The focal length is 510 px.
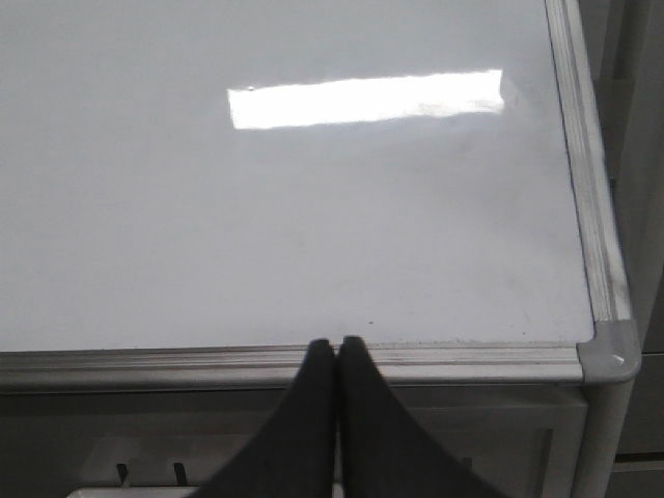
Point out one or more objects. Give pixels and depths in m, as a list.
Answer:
- whiteboard (206, 228): 0.291 m

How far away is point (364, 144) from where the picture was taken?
0.304 m

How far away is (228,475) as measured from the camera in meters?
0.065

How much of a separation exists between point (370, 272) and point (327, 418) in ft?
0.669

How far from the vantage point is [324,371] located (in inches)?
3.73

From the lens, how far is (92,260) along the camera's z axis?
0.287 metres

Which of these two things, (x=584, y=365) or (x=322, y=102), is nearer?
(x=584, y=365)

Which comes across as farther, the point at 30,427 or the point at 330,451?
the point at 30,427

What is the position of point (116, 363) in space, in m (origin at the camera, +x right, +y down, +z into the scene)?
(-0.116, 0.066, 0.270)

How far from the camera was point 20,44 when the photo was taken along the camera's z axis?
1.063 feet

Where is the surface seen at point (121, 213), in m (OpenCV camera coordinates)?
(-0.123, -0.014, 0.294)

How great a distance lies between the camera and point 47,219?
0.294m

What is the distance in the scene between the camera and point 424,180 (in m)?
0.298

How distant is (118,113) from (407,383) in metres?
0.231

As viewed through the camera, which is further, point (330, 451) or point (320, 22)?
point (320, 22)

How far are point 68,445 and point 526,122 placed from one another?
36.3cm

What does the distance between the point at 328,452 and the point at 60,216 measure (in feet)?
0.903

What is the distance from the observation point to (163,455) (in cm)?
35.6
